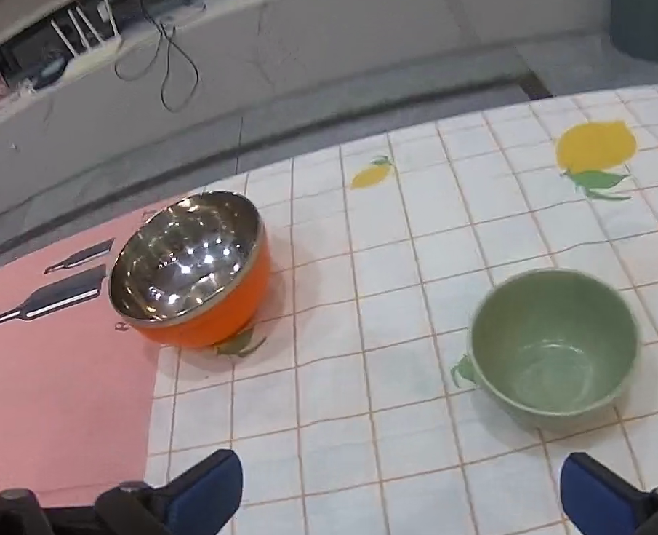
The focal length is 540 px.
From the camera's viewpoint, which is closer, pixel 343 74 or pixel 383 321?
pixel 383 321

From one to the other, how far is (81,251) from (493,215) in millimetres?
439

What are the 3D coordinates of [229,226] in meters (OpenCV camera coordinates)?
(-0.079, -0.033, 0.426)

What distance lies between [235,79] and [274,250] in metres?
1.16

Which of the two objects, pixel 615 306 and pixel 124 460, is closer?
pixel 615 306

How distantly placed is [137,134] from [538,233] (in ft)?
4.67

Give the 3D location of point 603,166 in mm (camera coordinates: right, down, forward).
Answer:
(236, -94, 430)

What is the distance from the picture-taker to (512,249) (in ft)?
1.32

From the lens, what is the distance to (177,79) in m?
1.46

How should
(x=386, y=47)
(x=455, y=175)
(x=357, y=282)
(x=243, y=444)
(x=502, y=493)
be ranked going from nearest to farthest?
(x=502, y=493) < (x=243, y=444) < (x=357, y=282) < (x=455, y=175) < (x=386, y=47)

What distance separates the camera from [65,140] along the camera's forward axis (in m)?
1.54

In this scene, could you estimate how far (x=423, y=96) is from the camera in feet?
4.41

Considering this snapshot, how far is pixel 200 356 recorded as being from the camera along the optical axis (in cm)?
42.1

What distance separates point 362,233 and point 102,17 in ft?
4.85

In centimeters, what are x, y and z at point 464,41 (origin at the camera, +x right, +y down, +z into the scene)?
(36.5, -65.4, 143.9)

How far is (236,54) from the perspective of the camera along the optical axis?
1431 mm

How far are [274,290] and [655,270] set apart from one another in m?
0.30

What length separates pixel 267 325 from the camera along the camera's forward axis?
421mm

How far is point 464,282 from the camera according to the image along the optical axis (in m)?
0.39

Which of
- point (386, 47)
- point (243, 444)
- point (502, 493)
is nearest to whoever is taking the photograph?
point (502, 493)

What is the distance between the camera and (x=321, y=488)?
0.32 m

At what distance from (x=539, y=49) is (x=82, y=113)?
1.34 m

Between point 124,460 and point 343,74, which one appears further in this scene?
point 343,74
